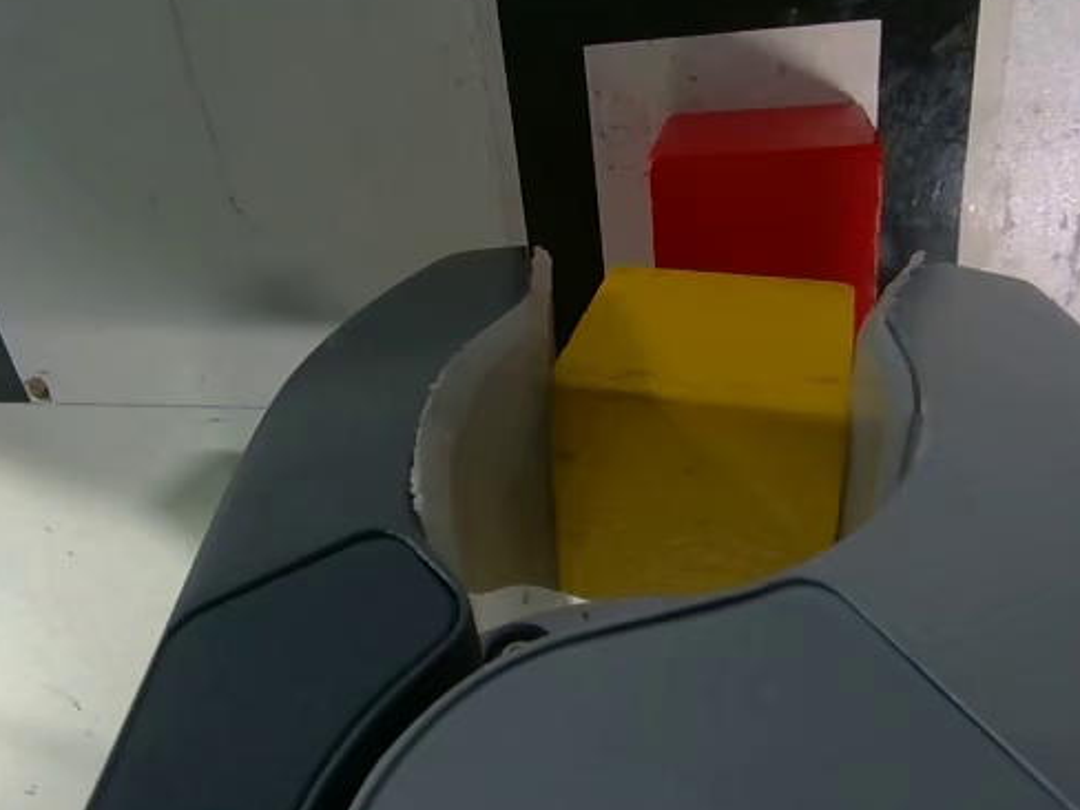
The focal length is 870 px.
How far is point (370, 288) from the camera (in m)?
0.227
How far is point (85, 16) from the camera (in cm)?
21.0
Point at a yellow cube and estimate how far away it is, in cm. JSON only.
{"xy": [700, 430], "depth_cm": 11.3}
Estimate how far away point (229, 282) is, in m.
0.235
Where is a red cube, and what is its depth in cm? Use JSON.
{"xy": [766, 195], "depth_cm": 15.5}
